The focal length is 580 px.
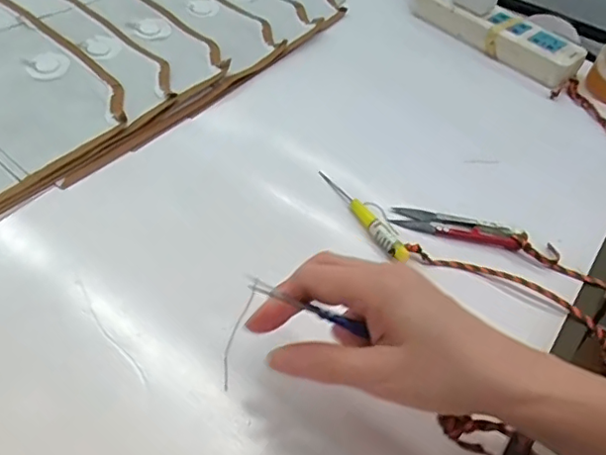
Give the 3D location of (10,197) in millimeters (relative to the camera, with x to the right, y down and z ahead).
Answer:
(-209, -22, 413)

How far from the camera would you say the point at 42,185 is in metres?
0.426

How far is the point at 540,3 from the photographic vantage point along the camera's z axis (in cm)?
77.4

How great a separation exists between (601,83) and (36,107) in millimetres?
534

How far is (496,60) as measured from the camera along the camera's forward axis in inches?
24.23

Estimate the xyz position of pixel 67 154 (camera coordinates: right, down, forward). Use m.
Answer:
(-0.182, -0.056, 0.447)

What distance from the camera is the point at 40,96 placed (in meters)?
0.489

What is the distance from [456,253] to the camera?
16.92 inches

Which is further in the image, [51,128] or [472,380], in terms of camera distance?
[51,128]

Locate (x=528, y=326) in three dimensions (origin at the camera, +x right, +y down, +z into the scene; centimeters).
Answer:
(16.0, 7.1, 41.0)

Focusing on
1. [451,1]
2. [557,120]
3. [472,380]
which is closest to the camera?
[472,380]

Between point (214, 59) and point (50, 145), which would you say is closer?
point (50, 145)

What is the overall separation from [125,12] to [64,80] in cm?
13.2

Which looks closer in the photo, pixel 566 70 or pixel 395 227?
pixel 395 227

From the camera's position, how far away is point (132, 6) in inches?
23.72

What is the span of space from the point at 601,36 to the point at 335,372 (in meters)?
0.693

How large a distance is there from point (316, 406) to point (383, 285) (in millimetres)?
100

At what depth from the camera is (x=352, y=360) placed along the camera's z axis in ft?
0.888

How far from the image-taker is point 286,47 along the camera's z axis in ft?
1.914

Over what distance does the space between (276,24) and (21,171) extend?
32.8 cm

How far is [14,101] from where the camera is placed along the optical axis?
0.482 meters

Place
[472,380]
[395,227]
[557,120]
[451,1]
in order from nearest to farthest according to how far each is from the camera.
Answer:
[472,380] → [395,227] → [557,120] → [451,1]

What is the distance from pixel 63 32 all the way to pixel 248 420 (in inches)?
16.71
